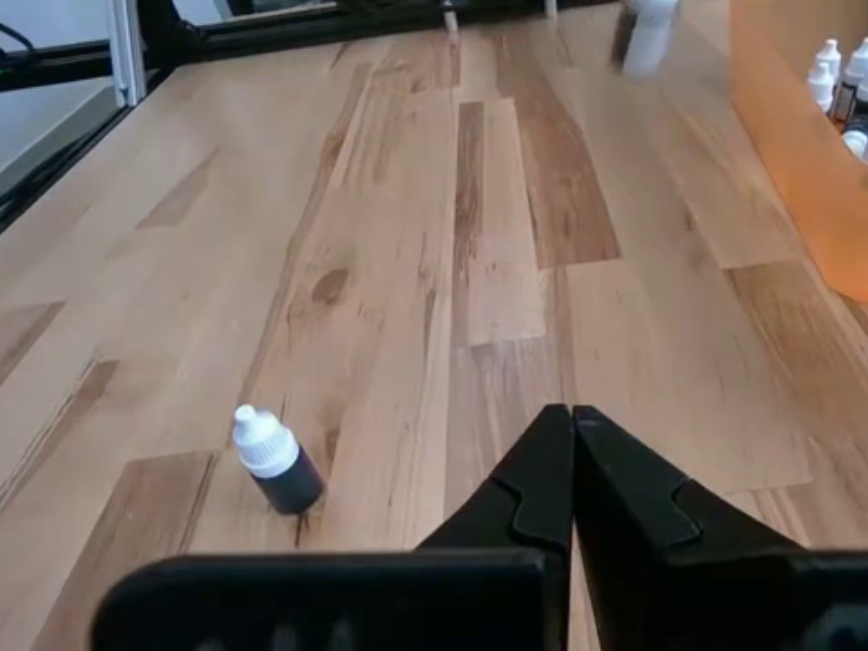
1. In gripper terms, how much left/right and up/down until the tool tip points at the small dark bottle at [275, 460]? (in millimetres)
left: 89 millimeters, down: 54 millimeters
2. Approach-axis distance from fingertips to the small dark bottle at [275, 460], please. (in millimetres)
70 millimeters
